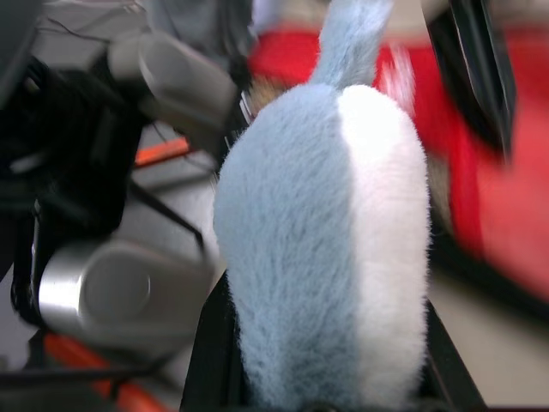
How far is the blue-white plush toy near <330, 248> from where the picture was taken, in millimetres? Answer in JSON.

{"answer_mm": 55}

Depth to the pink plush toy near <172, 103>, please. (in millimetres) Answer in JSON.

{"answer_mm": null}

In terms of distance to the camera, which is greater: point <455, 381> or point <33, 287>? Answer in JSON.

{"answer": "point <33, 287>"}

